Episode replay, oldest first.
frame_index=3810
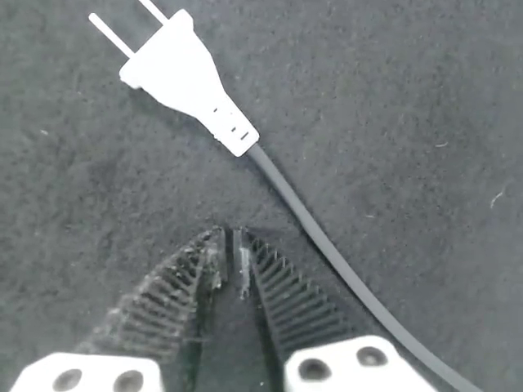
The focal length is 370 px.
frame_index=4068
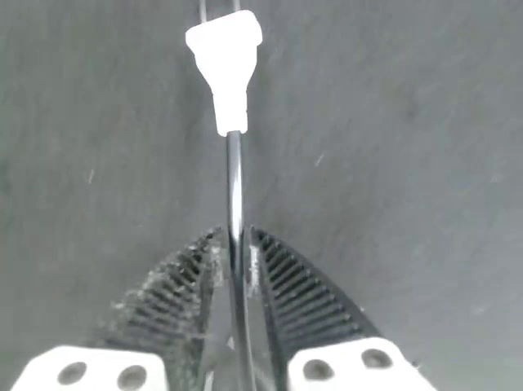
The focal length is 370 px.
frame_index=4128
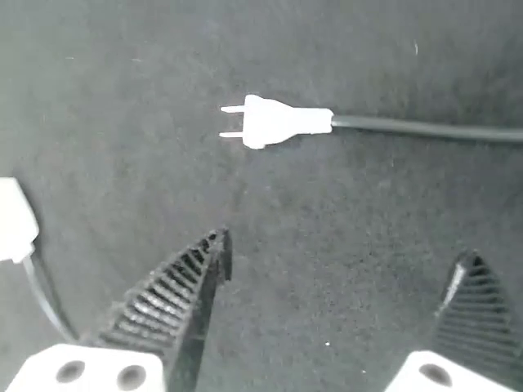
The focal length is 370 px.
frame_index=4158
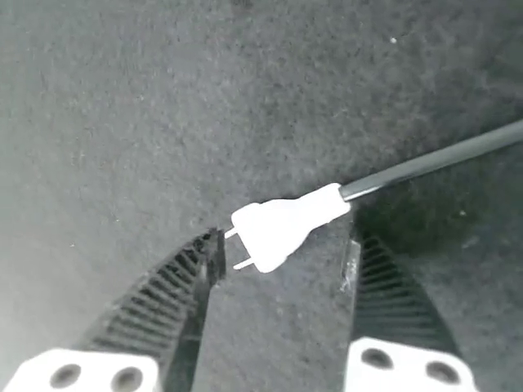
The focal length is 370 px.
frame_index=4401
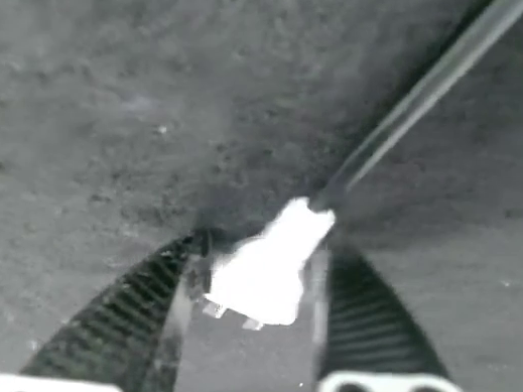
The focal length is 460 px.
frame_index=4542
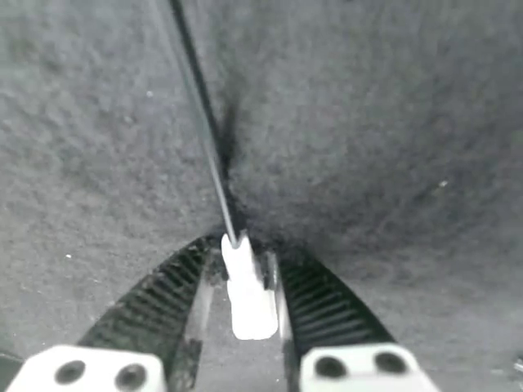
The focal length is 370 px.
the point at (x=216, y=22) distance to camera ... 7.3 centimeters
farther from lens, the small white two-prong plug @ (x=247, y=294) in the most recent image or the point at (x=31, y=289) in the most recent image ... the point at (x=31, y=289) in the most recent image
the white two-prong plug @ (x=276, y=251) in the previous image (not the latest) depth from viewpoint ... 12.2 centimeters
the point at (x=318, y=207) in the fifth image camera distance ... 11.3 centimeters
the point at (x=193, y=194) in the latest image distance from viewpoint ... 11.1 centimeters
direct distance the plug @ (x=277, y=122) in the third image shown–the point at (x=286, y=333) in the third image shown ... 10.6 centimeters
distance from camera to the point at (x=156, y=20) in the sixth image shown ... 7.3 centimeters
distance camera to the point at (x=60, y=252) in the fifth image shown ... 14.2 centimeters
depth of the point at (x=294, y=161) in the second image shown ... 18.1 centimeters
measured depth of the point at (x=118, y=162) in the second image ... 15.9 centimeters
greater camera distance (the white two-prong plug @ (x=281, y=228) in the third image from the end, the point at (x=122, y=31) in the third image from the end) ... the point at (x=122, y=31) in the third image from the end
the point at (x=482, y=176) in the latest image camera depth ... 9.1 centimeters
